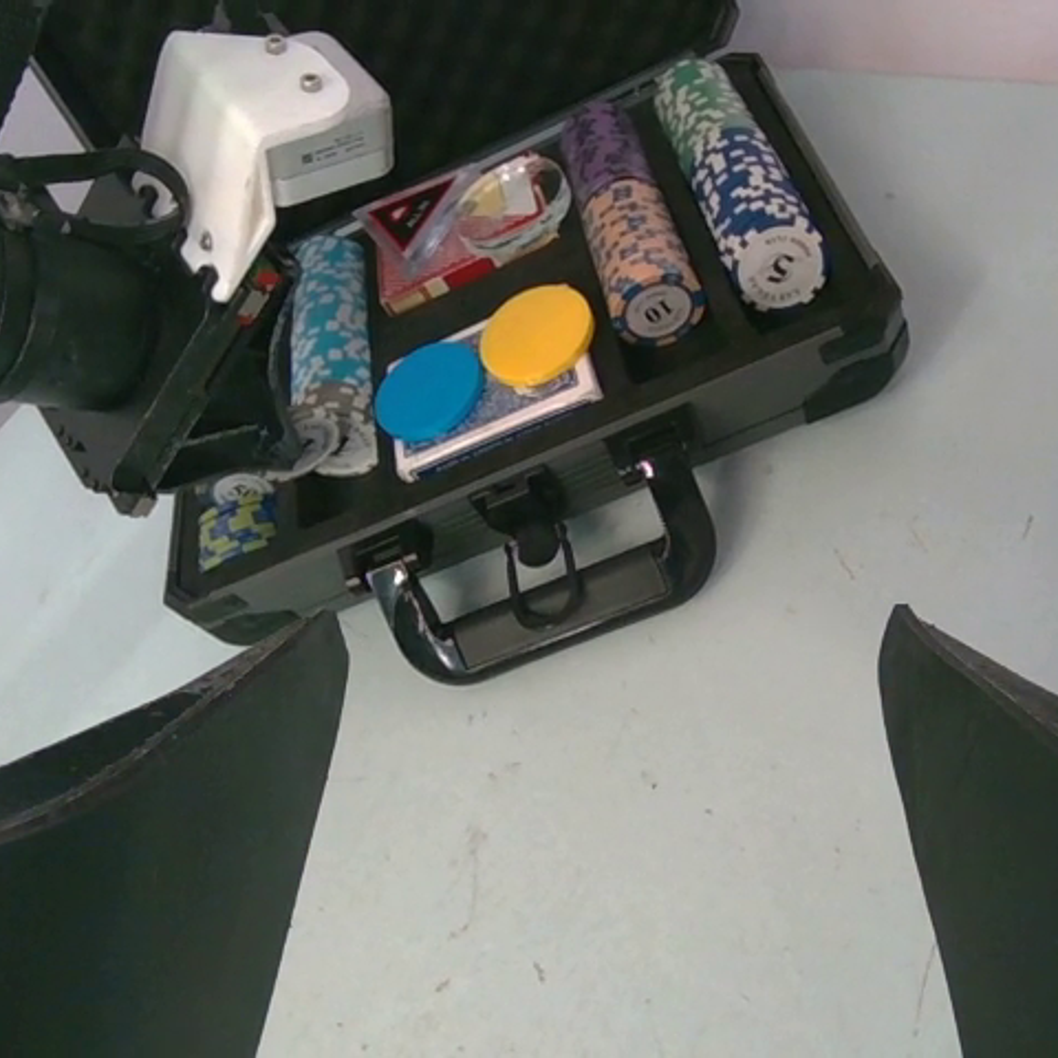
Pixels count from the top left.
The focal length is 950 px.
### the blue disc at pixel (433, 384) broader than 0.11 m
No.

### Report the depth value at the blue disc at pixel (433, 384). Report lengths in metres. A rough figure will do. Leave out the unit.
0.40

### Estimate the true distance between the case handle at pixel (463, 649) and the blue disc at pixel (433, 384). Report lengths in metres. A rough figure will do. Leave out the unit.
0.11

